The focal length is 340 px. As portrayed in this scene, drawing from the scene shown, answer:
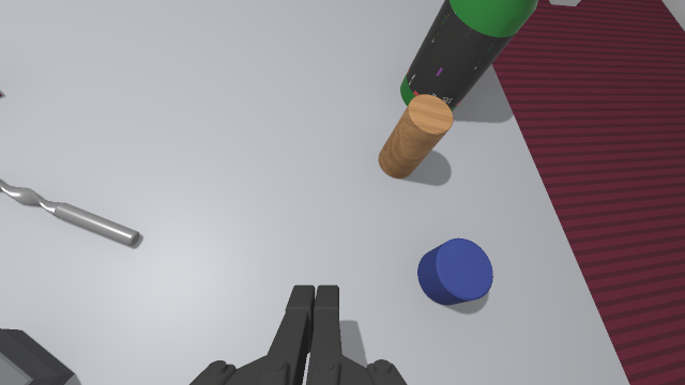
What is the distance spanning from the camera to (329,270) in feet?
0.702

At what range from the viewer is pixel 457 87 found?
0.812 feet

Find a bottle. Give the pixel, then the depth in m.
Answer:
(462,47), 0.218 m

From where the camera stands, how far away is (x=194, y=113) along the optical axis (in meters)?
0.239

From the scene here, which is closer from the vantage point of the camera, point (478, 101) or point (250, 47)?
point (250, 47)

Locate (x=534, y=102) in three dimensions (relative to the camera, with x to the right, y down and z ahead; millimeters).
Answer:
(868, -409, 1526)

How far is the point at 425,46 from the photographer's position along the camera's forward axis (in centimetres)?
24.4

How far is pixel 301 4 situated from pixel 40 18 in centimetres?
19.7

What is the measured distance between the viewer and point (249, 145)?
238 mm

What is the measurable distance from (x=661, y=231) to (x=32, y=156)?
6.217 ft

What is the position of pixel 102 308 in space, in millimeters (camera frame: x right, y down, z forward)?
(-128, 62, 180)

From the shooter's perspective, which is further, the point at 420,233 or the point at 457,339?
the point at 420,233

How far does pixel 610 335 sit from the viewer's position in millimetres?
1133

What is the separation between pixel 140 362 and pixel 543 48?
2060 mm

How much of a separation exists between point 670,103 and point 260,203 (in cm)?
236.0

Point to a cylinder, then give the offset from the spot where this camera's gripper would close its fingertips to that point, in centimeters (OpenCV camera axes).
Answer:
[455, 273], offset (7.8, -0.3, 4.6)

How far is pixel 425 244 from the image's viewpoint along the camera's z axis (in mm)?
235

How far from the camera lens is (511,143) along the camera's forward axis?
29.1 centimetres

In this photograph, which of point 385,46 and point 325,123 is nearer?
point 325,123
